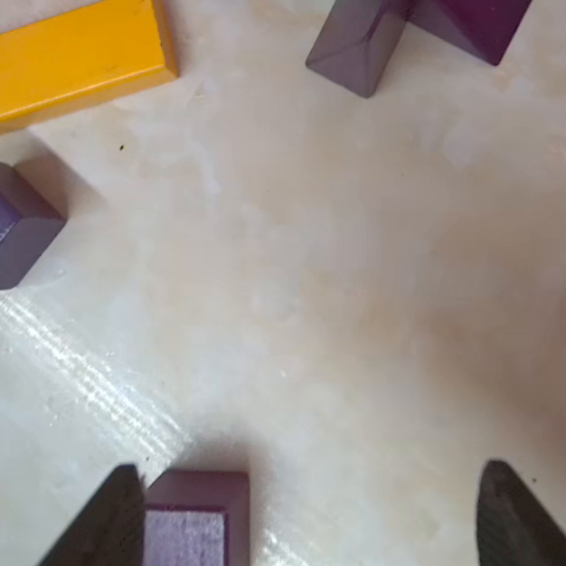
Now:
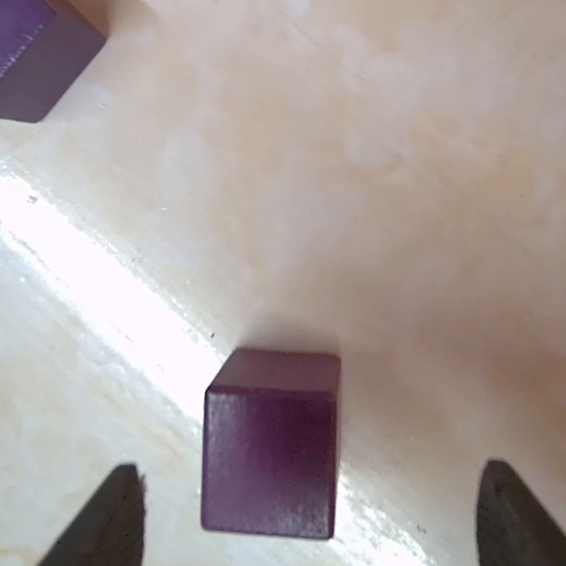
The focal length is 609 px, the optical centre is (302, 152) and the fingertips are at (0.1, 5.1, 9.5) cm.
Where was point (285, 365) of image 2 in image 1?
[205, 483]
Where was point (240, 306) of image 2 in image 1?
[169, 433]
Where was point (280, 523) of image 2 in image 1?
out of view
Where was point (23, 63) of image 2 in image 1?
out of view
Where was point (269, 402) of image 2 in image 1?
[192, 515]
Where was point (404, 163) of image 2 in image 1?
[296, 311]
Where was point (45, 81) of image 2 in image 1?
[18, 259]
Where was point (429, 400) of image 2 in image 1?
[319, 508]
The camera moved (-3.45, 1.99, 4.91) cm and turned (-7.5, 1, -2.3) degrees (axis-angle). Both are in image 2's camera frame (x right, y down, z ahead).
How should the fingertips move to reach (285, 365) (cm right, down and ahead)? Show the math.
In image 1: (205, 483)
Lens distortion: small
Corrected for the turn = (205, 483) rotated by (7.5, -1, 2.3) degrees = (189, 383)
Disparity in x = 189 - 285 = -96 px
Pixels from centre = 189 - 302 = -113 px
Depth = (focal length · move right - pixels from centre · move ahead) / disparity = (609 · (-3.45) - (-113) · 4.91) / (-96) = (-2101.05 - (-554.83)) / (-96) = -1546.22 / (-96) = 16.1 cm
Right of the camera ≈ -0.5 cm
Down from the camera ≈ 5.2 cm
From the fingertips = (right, down, depth) - fingertips = (-0.5, 5.2, 16.1) - (0.1, 5.1, 9.5) = (-0.6, 0.1, 6.6) cm
Would closing now pinch that exact spot? no
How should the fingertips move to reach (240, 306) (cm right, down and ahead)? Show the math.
In image 1: (169, 433)
Lens distortion: small
Corrected for the turn = (169, 433) rotated by (7.5, -1, 2.3) degrees = (155, 337)
Disparity in x = 155 - 240 = -85 px
Pixels from centre = 155 - 302 = -147 px
Depth = (focal length · move right - pixels from centre · move ahead) / disparity = (609 · (-3.45) - (-147) · 4.91) / (-85) = (-2101.05 - (-721.77)) / (-85) = -1379.28 / (-85) = 16.2 cm
Right of the camera ≈ -1.7 cm
Down from the camera ≈ 3.8 cm
From the fingertips = (right, down, depth) - fingertips = (-1.7, 3.8, 16.2) - (0.1, 5.1, 9.5) = (-1.8, -1.3, 6.7) cm
Would closing now pinch that exact spot? no
